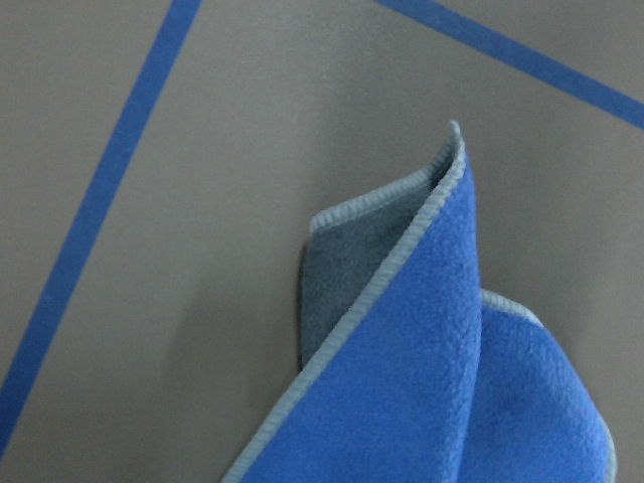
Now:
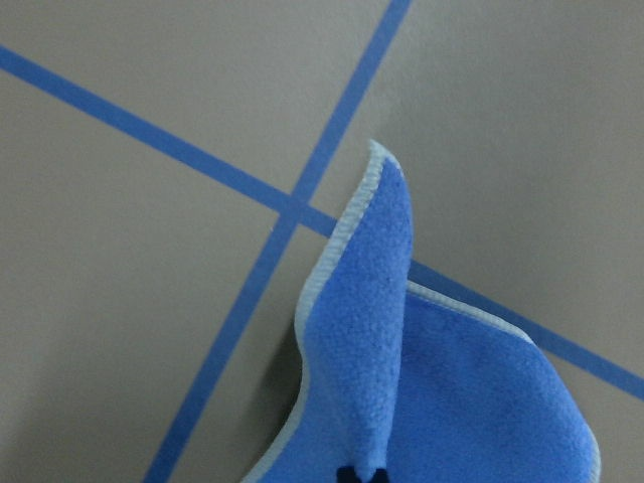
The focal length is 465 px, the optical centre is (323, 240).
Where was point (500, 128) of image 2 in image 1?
out of view
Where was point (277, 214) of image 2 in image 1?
out of view
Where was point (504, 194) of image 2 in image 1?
out of view
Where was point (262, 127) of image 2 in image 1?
out of view
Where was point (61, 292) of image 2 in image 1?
out of view
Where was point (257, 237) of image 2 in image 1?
out of view
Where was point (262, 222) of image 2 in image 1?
out of view
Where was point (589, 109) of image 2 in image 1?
out of view
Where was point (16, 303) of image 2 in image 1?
out of view
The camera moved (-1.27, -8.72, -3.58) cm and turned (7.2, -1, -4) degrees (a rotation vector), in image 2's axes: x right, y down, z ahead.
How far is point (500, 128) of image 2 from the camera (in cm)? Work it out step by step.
Same point in image 1: out of view, so can't triangulate
Depth by eye ≈ 24.4 cm
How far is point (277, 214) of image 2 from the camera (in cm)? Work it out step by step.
Same point in image 1: out of view, so can't triangulate
Depth by eye ≈ 22.8 cm
